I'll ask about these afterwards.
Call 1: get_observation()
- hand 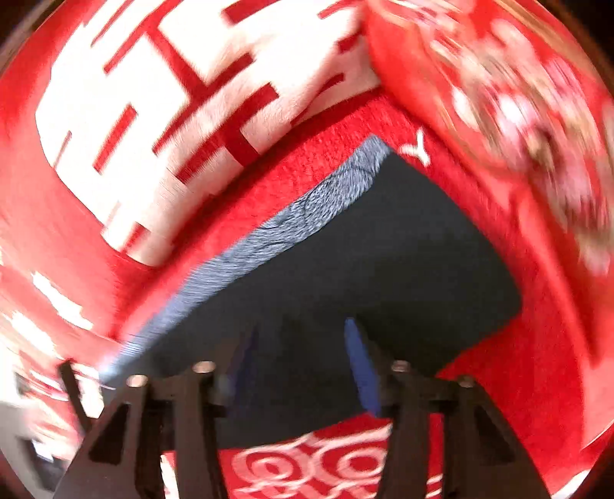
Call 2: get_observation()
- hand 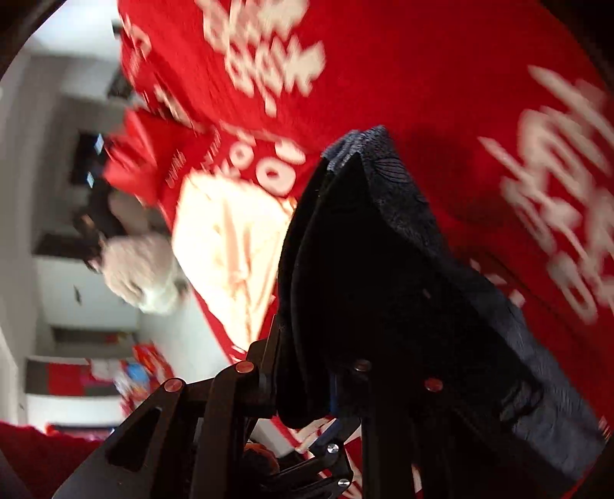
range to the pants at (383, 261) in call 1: 14.0 cm.
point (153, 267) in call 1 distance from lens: 23.0 cm.
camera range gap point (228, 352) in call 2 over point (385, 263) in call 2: 34.5 cm.
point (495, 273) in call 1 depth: 10.6 cm.
